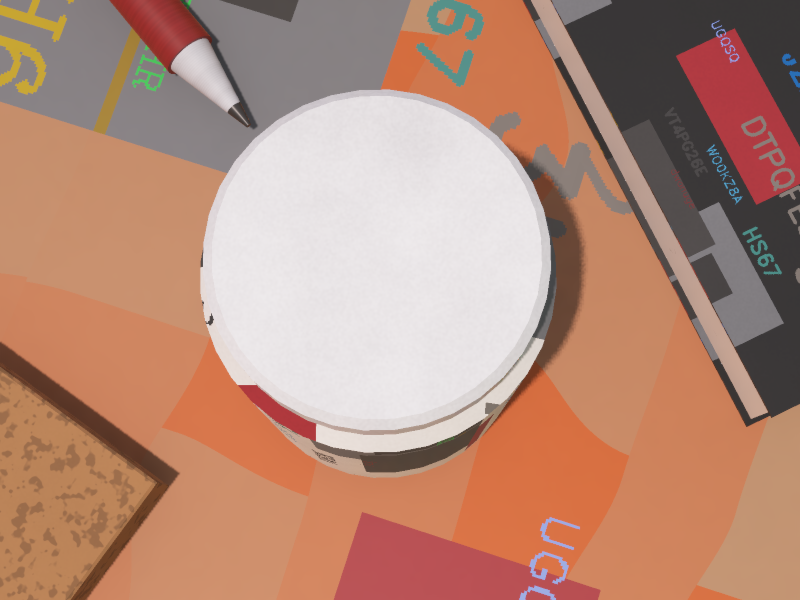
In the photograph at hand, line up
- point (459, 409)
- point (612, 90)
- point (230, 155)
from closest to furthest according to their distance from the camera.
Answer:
1. point (459, 409)
2. point (612, 90)
3. point (230, 155)

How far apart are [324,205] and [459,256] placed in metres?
0.029

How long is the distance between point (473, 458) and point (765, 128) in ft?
0.394

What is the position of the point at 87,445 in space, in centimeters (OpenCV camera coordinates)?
(-8.3, 3.8, 38.1)

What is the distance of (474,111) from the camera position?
419mm

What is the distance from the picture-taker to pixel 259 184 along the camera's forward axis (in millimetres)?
287

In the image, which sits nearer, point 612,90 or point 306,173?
point 306,173

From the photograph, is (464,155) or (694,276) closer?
(464,155)

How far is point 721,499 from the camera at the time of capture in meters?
0.399

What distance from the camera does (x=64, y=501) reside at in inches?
14.89

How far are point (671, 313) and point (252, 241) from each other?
164 mm

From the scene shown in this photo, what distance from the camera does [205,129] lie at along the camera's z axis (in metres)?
0.418

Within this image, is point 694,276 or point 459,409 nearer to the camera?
point 459,409

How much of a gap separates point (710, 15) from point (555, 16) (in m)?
0.043

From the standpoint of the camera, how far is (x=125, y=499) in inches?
14.90

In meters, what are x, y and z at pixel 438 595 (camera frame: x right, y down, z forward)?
(0.011, 0.081, 0.395)

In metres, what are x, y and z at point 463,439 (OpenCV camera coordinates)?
(0.015, 0.032, 0.331)

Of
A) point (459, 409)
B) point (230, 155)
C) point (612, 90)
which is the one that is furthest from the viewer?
point (230, 155)

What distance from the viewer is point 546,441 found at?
40.2cm

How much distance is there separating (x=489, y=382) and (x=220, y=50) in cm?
18.1

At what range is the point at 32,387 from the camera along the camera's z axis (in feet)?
1.300

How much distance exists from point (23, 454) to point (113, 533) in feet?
0.105

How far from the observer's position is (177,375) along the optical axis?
1.331 ft
